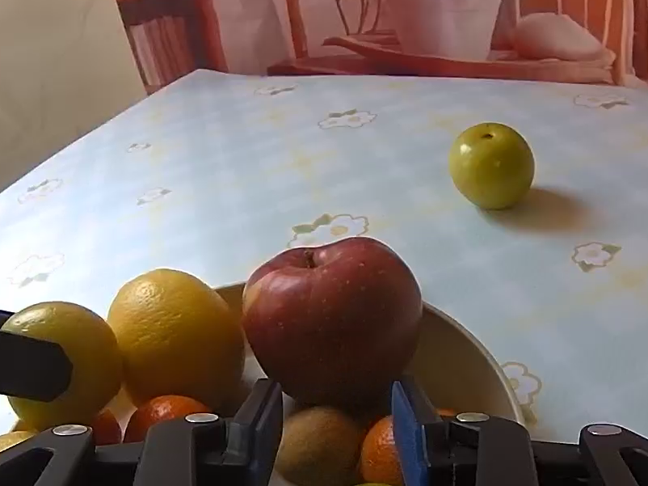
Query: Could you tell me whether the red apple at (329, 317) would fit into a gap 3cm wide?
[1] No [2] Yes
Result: [1] No
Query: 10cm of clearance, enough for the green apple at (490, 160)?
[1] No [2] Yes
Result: [2] Yes
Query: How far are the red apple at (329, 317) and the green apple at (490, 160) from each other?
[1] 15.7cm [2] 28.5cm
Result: [1] 15.7cm
